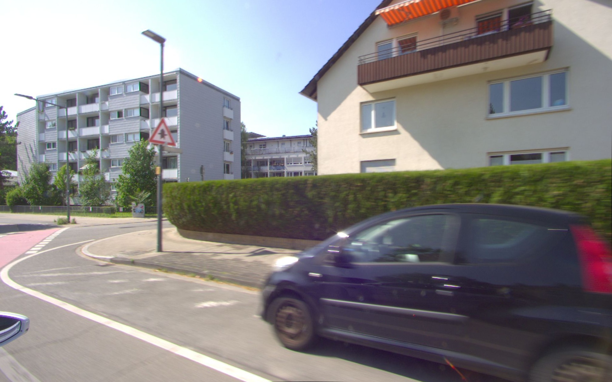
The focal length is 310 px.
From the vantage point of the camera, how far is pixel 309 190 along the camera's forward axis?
26.1ft

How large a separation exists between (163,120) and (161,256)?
3653mm

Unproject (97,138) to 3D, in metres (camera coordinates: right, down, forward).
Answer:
(-26.12, -6.95, 39.09)

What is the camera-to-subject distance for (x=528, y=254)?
3.36 m

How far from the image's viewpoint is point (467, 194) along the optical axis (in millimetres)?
6111

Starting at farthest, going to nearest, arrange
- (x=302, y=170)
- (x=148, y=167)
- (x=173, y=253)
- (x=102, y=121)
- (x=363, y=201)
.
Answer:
(x=302, y=170)
(x=102, y=121)
(x=148, y=167)
(x=173, y=253)
(x=363, y=201)

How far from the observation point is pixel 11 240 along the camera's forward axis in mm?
11422

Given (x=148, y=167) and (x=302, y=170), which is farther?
(x=302, y=170)

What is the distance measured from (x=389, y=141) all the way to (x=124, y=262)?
11.5 m

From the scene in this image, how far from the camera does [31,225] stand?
60.1ft

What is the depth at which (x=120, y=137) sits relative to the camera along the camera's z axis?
3625 cm

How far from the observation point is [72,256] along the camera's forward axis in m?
8.65

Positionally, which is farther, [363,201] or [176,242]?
[176,242]

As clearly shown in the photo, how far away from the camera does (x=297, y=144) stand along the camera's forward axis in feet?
221

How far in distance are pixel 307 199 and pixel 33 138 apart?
55918 mm

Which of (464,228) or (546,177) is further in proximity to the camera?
(546,177)

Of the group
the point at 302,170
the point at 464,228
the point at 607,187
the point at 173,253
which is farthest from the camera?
the point at 302,170

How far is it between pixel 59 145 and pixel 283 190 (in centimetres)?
4466

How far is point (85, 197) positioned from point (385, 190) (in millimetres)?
34567

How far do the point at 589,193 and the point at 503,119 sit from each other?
8.19 metres

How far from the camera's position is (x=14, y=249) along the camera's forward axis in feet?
31.5

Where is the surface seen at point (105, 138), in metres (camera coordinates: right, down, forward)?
(-24.02, -6.73, 37.39)

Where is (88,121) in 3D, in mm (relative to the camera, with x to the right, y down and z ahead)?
(-27453, -9155, 39447)
